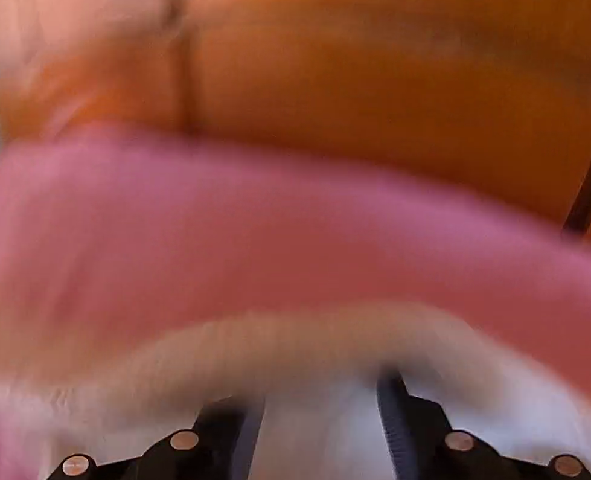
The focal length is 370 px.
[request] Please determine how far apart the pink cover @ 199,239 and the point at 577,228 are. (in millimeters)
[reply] 282 mm
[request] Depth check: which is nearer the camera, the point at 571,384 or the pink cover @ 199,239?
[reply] the point at 571,384
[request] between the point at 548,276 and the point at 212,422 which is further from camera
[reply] the point at 548,276
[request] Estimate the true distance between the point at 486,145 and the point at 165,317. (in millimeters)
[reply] 241 mm
